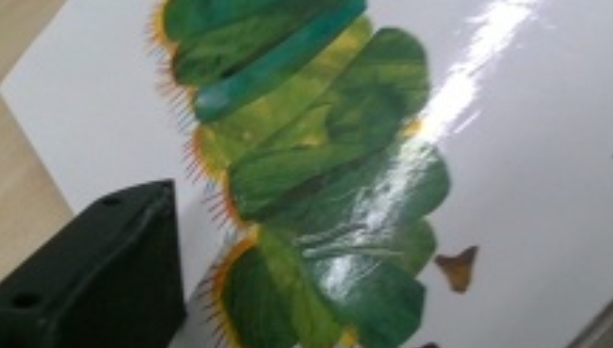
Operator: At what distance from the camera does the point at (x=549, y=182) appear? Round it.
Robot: The distance from the camera to the point at (x=549, y=182) is 8 cm.
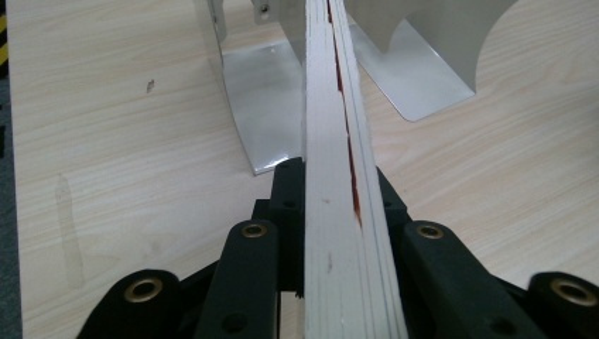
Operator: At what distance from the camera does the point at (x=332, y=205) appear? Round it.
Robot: The distance from the camera to the point at (x=332, y=205) is 8 cm.
